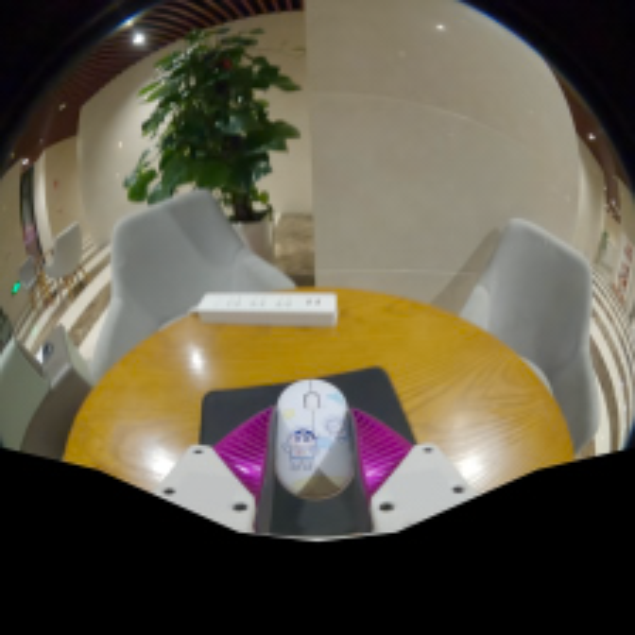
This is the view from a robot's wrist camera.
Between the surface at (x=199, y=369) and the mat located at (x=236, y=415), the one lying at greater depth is the surface at (x=199, y=369).
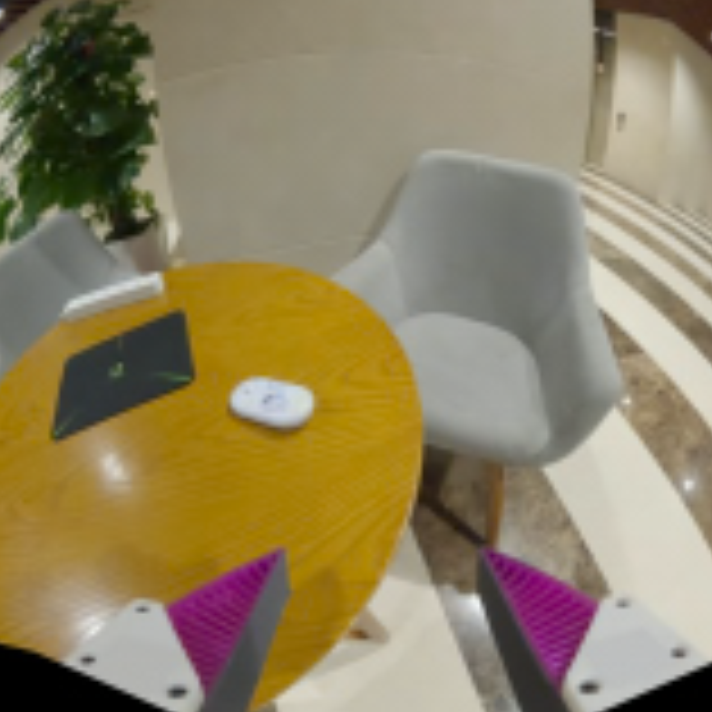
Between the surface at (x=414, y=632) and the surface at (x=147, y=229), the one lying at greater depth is the surface at (x=147, y=229).
